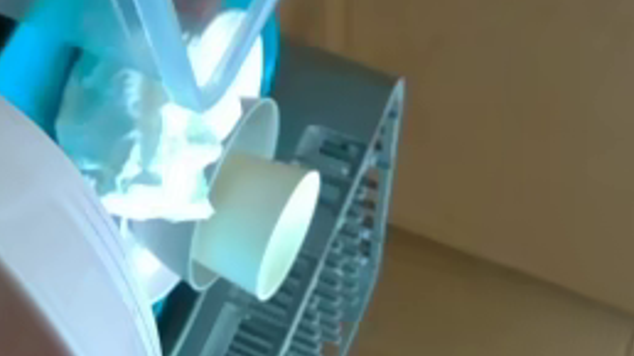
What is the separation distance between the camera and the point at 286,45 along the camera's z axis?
633mm

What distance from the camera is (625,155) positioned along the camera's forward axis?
878 millimetres

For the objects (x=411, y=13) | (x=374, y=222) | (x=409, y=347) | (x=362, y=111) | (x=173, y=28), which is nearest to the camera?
(x=173, y=28)

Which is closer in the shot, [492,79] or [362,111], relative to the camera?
[362,111]

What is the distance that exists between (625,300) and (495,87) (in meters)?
0.462

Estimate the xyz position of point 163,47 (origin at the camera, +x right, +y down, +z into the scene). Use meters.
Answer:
(-0.036, -0.030, 0.181)

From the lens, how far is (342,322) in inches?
41.03

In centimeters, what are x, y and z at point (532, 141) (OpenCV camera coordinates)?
(22.4, -4.0, 91.5)

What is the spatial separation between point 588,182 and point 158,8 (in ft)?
2.777

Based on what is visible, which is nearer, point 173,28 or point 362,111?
point 173,28

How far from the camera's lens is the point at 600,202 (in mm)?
971

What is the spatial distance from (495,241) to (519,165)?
0.712ft

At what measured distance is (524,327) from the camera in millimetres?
1232

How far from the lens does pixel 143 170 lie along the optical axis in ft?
1.031

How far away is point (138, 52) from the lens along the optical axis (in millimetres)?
195

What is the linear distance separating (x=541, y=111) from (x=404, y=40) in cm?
15.6

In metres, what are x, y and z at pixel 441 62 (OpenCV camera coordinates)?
(0.121, -0.118, 0.852)

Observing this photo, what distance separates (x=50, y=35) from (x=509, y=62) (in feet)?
1.912

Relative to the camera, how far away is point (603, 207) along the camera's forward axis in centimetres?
97.9

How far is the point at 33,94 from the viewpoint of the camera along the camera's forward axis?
311 mm

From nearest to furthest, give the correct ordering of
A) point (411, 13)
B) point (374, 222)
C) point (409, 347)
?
point (411, 13)
point (374, 222)
point (409, 347)

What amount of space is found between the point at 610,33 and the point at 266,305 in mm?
393
